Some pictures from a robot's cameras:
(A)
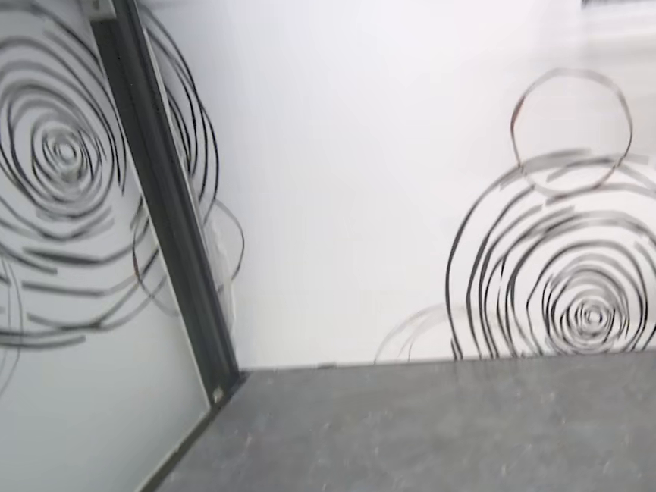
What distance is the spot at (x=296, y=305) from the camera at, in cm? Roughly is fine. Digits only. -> 63
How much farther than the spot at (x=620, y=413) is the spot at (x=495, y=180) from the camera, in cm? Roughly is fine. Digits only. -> 14
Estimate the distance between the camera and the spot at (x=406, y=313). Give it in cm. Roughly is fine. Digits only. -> 59
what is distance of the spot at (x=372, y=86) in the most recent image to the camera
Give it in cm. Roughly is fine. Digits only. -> 54
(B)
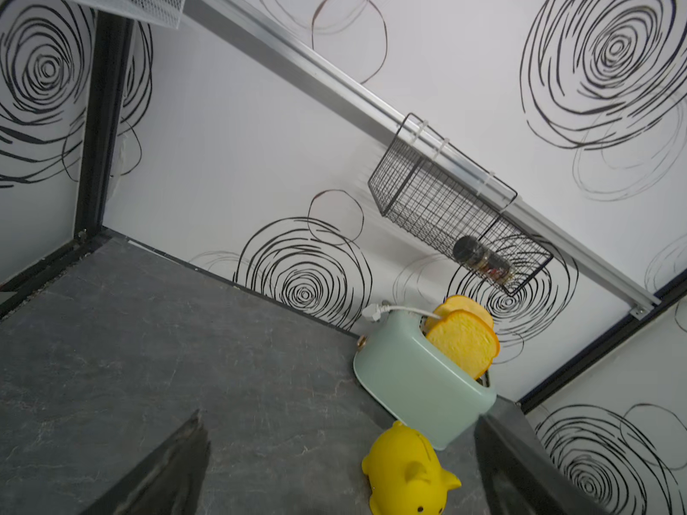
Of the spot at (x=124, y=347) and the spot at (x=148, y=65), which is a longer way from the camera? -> spot at (x=148, y=65)
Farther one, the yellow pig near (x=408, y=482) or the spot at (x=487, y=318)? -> spot at (x=487, y=318)
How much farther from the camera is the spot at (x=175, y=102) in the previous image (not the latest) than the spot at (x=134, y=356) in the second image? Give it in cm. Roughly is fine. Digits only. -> 22
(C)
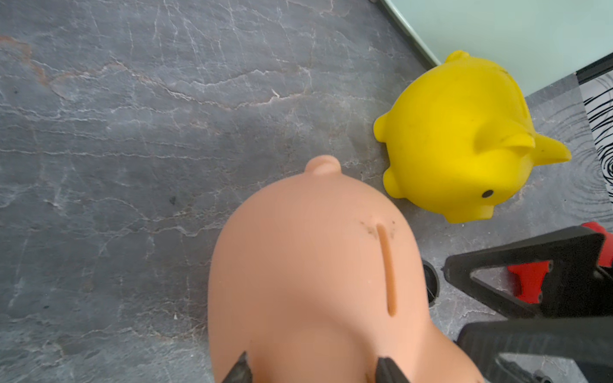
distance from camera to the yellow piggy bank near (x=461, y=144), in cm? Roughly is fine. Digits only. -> 19
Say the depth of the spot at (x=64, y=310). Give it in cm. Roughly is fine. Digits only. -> 14
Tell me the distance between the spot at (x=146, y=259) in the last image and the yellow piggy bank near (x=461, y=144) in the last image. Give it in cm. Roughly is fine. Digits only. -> 20
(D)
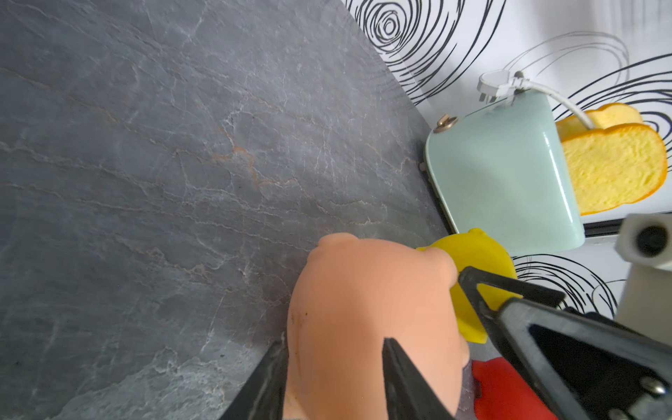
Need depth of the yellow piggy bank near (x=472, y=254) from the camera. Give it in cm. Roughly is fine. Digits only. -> 26
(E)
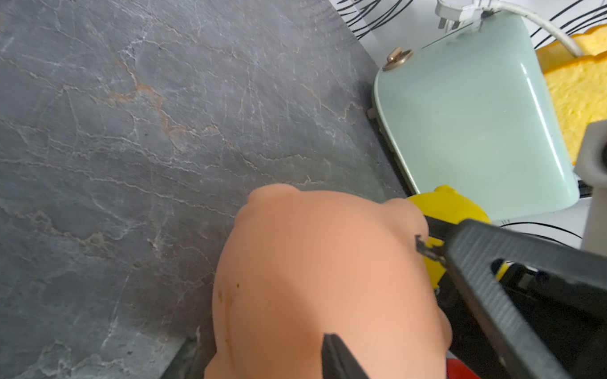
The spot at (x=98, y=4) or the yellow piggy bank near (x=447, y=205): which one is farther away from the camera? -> yellow piggy bank near (x=447, y=205)
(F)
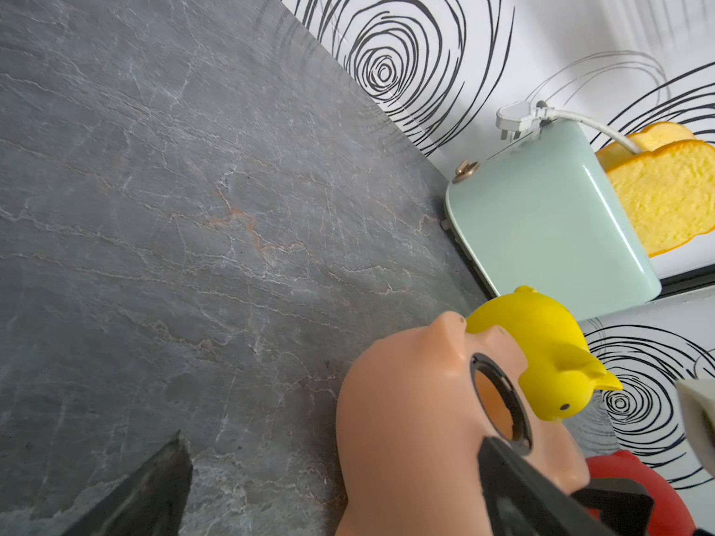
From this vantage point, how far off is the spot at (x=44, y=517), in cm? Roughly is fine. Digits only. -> 9
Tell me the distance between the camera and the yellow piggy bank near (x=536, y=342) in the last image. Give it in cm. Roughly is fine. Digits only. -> 28
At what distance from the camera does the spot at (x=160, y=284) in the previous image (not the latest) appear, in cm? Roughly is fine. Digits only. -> 14
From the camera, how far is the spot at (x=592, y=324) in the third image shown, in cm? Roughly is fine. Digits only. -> 10
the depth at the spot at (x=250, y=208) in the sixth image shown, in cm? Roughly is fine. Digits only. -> 21
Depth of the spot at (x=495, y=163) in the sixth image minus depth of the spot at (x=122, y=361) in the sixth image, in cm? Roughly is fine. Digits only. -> 27
